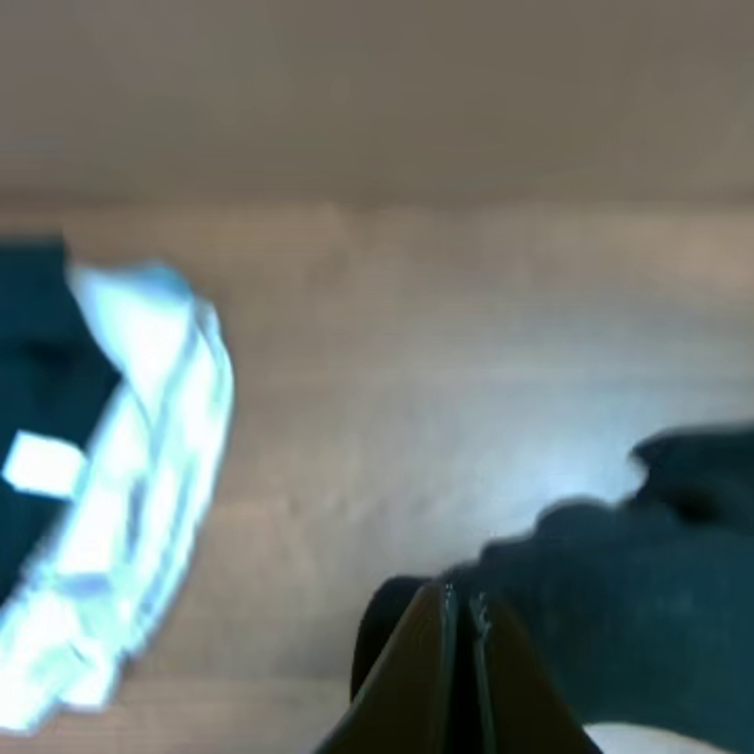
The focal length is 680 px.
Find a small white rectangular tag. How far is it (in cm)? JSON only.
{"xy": [42, 468], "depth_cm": 38.1}
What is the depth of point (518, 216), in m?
0.577
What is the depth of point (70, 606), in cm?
40.3
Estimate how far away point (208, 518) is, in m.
0.492
